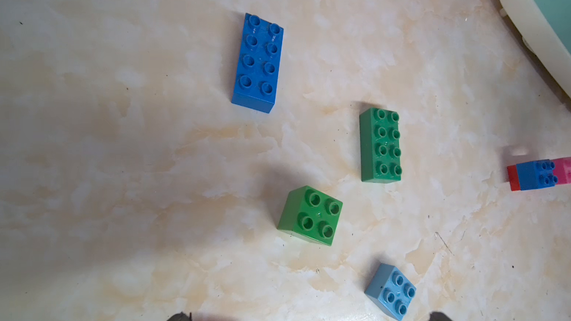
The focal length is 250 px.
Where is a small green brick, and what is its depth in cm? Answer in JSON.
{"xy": [311, 209], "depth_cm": 17.0}
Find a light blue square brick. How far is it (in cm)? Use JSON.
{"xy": [389, 291], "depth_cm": 20.7}
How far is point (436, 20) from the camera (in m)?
0.305
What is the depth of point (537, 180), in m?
0.286
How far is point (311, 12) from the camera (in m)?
0.235
